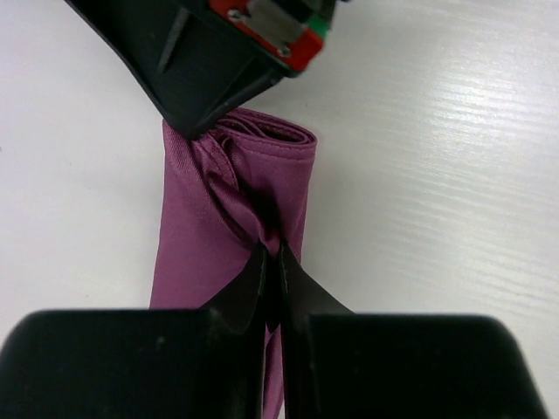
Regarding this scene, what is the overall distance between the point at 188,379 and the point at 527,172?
0.482ft

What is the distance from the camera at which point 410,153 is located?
0.139 metres

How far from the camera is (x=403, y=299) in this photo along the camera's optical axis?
159 millimetres

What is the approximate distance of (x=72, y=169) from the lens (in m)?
0.188

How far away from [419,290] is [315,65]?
0.110 metres

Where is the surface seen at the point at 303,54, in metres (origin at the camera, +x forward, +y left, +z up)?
(0.082, -0.006, 0.040)

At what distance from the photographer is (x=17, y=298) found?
234 millimetres

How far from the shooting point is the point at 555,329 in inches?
5.65

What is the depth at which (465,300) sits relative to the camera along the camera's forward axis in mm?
151

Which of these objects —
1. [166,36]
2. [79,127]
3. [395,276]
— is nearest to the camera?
[166,36]

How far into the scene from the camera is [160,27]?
0.314 ft

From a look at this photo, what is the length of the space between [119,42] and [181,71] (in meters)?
0.020

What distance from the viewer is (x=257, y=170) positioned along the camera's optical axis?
14.5cm

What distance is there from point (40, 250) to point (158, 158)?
0.114m

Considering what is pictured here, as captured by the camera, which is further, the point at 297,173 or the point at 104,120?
the point at 104,120

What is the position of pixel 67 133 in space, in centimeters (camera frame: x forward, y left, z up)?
(18.1, 11.6, 4.5)

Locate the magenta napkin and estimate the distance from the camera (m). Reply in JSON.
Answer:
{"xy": [219, 217], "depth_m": 0.151}

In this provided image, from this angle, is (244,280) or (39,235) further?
(39,235)
